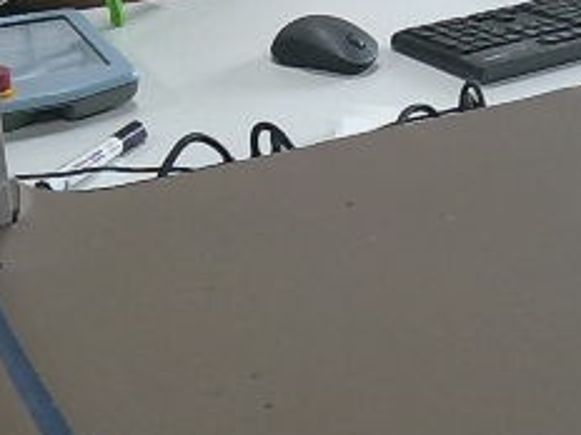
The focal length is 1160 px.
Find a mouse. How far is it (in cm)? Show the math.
Location: (319, 43)
Endpoints: (275, 36), (377, 50)
Size in pixels = sqrt((377 - 275)**2 + (50 - 36)**2) = 103 px
Physical size ~ 9.7 cm
Depth = focal length * physical size / size in pixels = 1160 * 9.7 / 103 = 109.2 cm
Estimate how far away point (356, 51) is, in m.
1.072
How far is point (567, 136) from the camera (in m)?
0.668
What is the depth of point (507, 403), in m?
0.434
